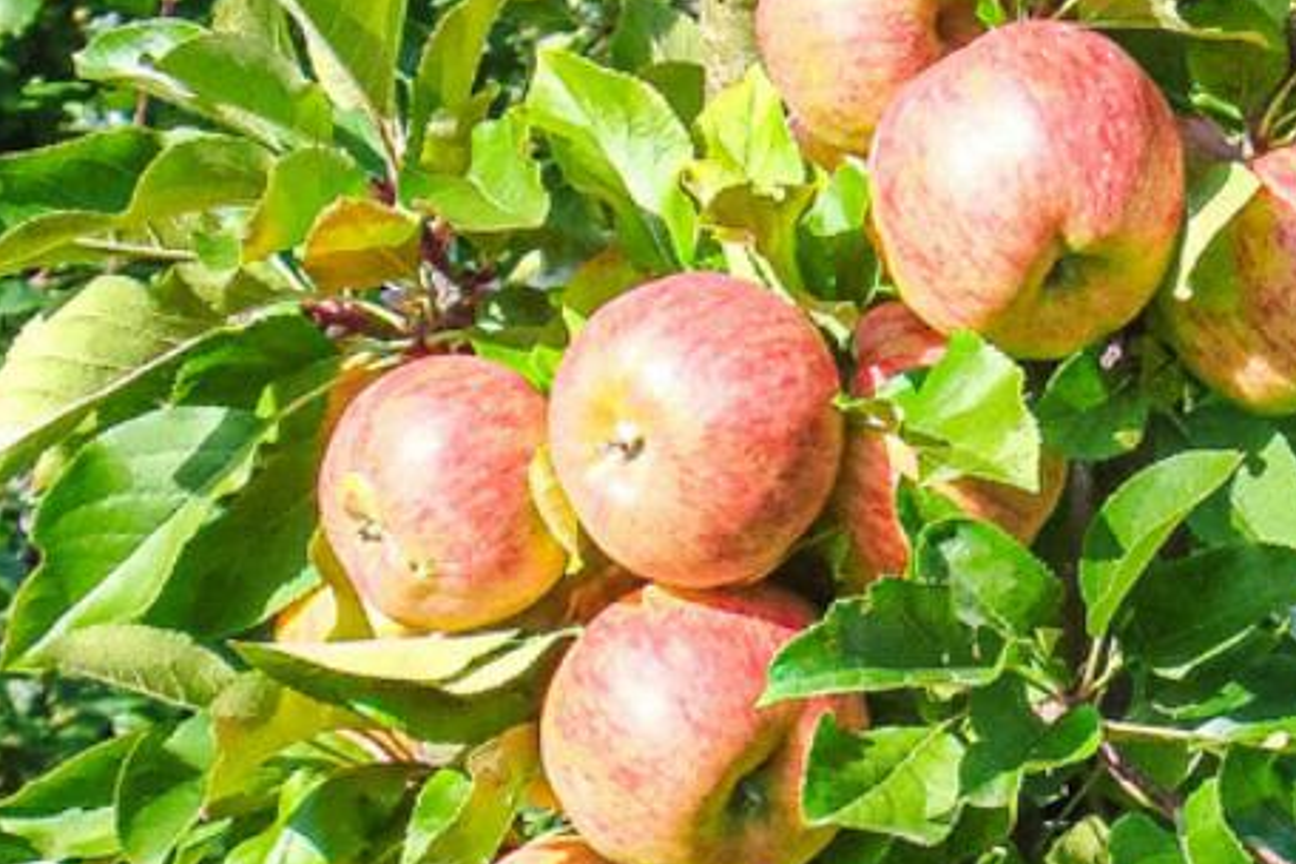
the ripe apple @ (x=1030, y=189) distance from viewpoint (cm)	131
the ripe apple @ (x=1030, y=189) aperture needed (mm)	76
